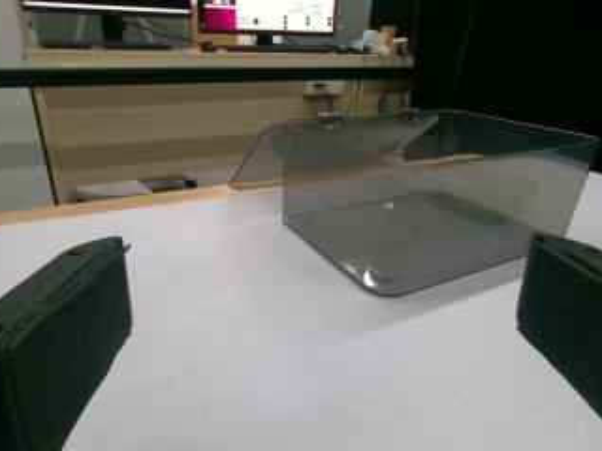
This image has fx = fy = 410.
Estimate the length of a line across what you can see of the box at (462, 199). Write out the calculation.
Actual span ≈ 25.6 cm
Edges: (283, 209), (578, 194)
Span in pixels = √((578 - 283)² + (209 - 194)²) = 295 px
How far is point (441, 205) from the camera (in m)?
0.274
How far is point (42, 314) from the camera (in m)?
0.062
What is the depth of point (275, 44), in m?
1.861
